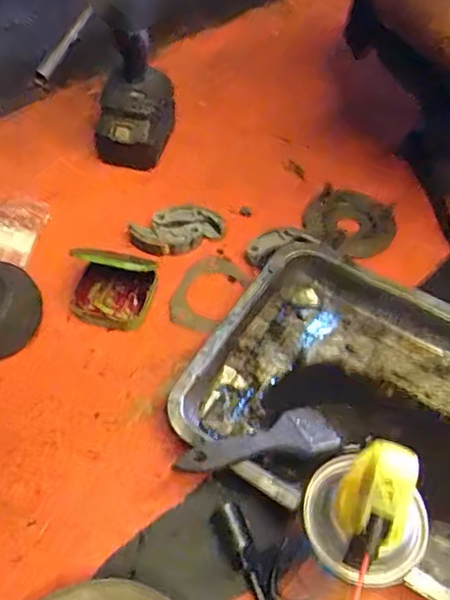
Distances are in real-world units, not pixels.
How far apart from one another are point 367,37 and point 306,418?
1.622ft

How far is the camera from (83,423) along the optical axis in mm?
506

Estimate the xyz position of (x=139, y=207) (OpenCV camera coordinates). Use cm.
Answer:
(-10.6, -11.5, 68.9)

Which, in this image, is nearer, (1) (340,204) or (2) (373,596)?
(2) (373,596)

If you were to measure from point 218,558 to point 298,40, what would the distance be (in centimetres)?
80.4

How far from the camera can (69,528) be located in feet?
1.49

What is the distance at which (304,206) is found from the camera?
0.68 m

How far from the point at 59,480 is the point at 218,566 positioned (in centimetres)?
15.7

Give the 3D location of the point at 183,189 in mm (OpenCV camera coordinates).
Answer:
(-52, -136, 687)

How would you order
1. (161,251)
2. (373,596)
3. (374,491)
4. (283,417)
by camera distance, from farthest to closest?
(161,251)
(283,417)
(373,596)
(374,491)

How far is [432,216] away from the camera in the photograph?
645 millimetres

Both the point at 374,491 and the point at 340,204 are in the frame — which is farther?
the point at 340,204

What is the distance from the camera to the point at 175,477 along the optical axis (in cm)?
48.0

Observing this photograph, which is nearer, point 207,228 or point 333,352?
point 333,352

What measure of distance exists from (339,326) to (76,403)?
0.27 m

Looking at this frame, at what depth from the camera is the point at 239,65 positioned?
3.421ft

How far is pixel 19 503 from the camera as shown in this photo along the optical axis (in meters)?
0.46

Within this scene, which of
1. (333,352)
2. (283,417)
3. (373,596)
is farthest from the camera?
(333,352)

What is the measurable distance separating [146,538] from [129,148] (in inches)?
18.21

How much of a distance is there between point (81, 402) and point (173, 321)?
0.13 meters

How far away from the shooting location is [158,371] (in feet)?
1.78

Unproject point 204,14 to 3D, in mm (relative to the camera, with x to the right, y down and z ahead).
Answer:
(-31, -442, 867)

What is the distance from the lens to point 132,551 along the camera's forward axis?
1.463ft
